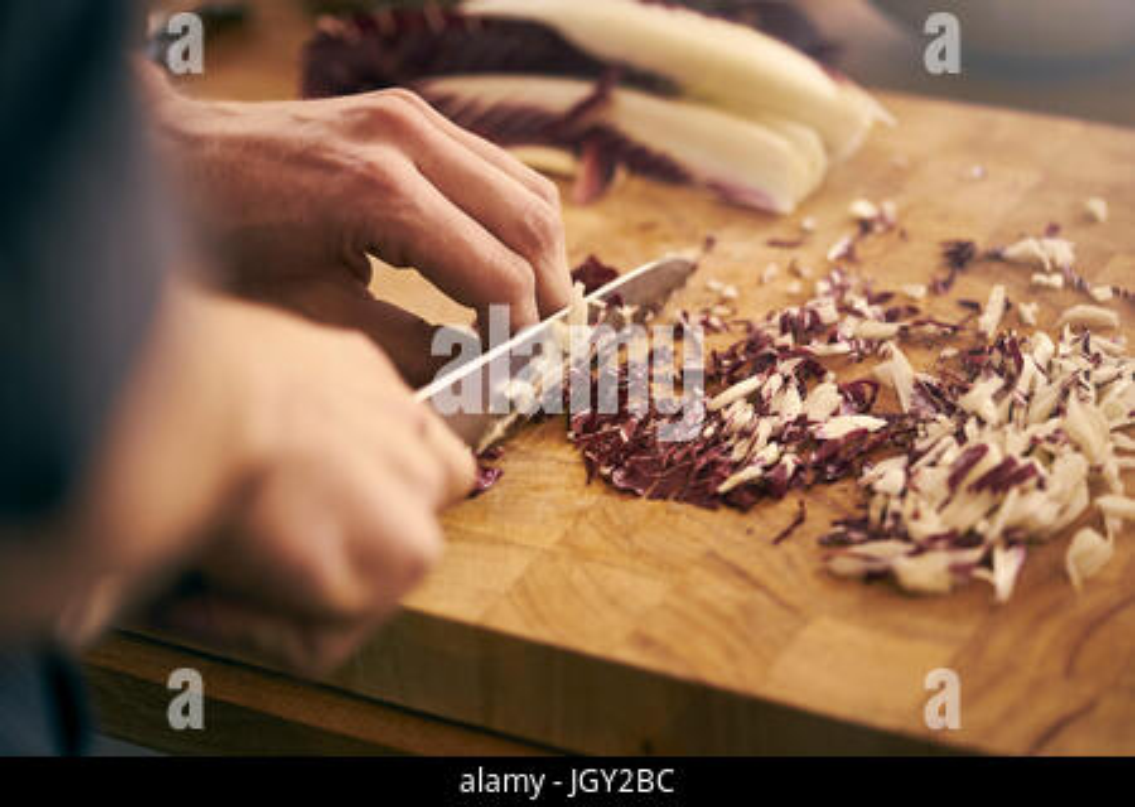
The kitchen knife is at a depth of 37.0 inches.
